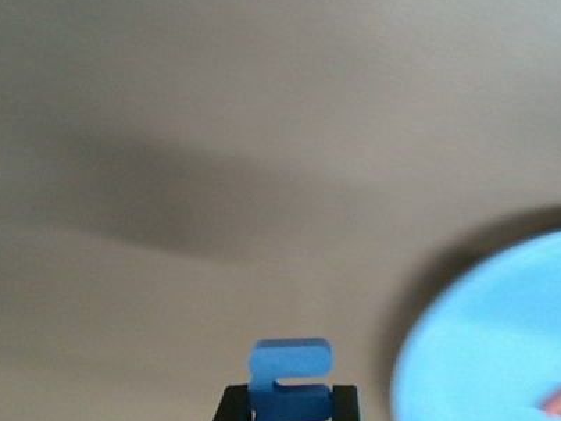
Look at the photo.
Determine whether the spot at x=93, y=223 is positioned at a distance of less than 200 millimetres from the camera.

no

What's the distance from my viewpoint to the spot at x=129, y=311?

302 millimetres

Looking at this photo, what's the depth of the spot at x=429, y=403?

295 millimetres

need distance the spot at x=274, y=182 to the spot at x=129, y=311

112 millimetres

